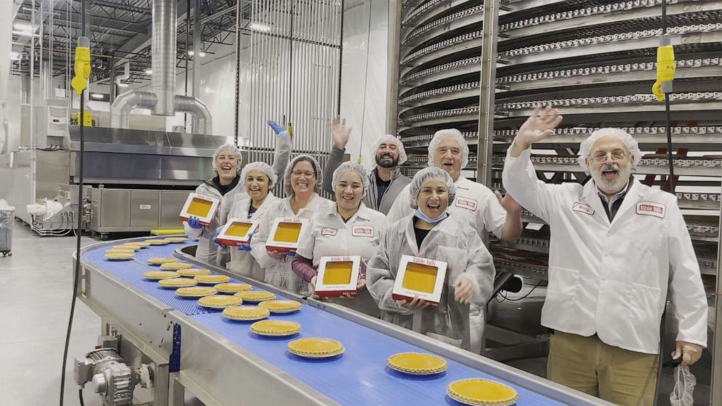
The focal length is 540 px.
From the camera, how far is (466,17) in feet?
10.8

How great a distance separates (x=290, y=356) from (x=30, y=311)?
4.06 metres

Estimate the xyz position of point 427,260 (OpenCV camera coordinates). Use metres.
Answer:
(0.22, 0.19, 1.81)

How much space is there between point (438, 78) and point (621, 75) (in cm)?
126

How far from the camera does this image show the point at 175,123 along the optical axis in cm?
1870

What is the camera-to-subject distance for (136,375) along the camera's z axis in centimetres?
198

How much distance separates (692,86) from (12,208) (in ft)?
23.1

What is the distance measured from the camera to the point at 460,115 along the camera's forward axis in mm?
3346

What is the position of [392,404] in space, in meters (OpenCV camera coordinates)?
(0.07, 0.44, 1.17)

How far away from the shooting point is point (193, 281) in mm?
2234

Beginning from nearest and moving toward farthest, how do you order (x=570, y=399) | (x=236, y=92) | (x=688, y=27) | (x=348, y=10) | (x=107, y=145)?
(x=570, y=399)
(x=688, y=27)
(x=236, y=92)
(x=107, y=145)
(x=348, y=10)

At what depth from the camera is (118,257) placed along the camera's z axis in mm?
2775

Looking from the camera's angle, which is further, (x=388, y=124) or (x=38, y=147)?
(x=38, y=147)

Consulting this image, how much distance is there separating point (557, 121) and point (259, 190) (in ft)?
5.59

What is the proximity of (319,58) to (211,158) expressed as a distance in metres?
3.96

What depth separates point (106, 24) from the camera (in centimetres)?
1478

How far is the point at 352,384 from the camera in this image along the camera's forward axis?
50.1 inches

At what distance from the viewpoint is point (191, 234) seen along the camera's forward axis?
10.5ft

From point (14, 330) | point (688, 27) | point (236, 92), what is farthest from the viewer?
point (236, 92)

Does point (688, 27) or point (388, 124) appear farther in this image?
point (388, 124)

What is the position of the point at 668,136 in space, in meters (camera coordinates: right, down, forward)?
(1.06, -0.23, 1.86)

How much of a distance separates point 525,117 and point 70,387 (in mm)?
2994

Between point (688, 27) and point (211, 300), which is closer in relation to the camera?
point (211, 300)
